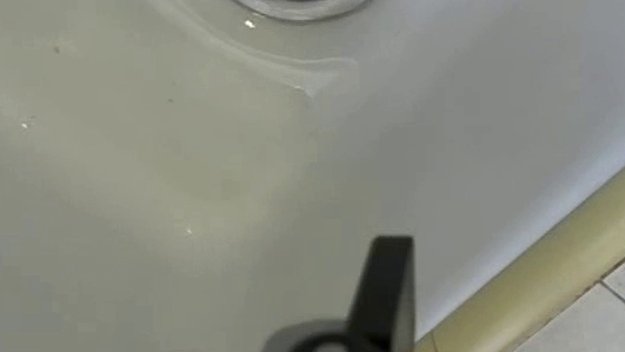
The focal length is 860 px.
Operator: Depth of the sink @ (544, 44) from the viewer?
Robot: Roughly 41.6 cm
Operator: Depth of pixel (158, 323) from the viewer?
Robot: Roughly 49.8 cm
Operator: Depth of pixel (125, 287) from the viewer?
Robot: Roughly 50.1 cm
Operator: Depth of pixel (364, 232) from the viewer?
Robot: Roughly 45.7 cm
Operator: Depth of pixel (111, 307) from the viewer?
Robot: Roughly 49.0 cm
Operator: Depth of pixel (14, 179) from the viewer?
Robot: Roughly 49.7 cm
